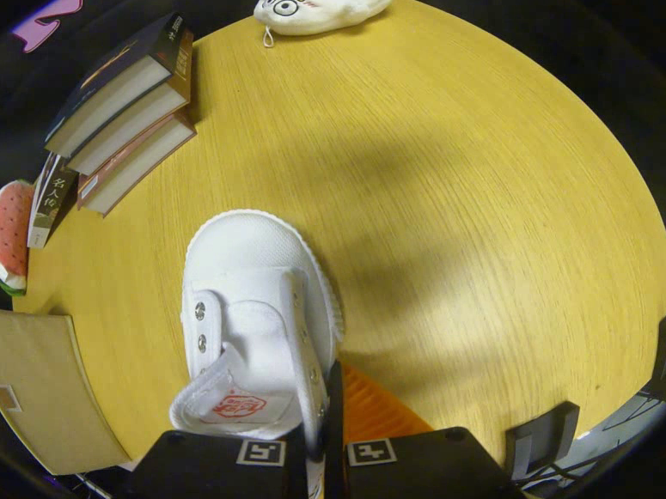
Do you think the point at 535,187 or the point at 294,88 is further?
the point at 294,88

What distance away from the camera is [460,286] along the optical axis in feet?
0.511

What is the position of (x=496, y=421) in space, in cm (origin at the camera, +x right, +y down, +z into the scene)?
(11.0, 12.8, 12.8)

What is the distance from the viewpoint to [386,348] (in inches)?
6.29

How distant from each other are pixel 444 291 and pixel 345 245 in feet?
0.228

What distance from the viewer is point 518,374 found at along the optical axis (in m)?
0.133

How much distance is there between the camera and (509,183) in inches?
6.25

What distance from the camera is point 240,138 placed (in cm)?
21.9

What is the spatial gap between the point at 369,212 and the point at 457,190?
0.199 ft

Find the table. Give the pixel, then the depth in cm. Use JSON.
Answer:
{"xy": [464, 194], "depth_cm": 16.6}

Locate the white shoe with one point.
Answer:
[253, 314]

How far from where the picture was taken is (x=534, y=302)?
0.140 m

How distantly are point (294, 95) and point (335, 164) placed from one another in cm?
10.0

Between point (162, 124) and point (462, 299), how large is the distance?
298 millimetres

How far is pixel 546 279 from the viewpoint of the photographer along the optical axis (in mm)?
141

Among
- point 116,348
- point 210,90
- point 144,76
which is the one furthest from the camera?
point 210,90

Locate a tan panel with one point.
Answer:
(34, 383)

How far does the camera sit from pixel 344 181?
0.186 m

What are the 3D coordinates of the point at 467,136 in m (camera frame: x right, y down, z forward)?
(0.098, -0.094, 0.172)

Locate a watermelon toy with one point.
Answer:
[7,237]
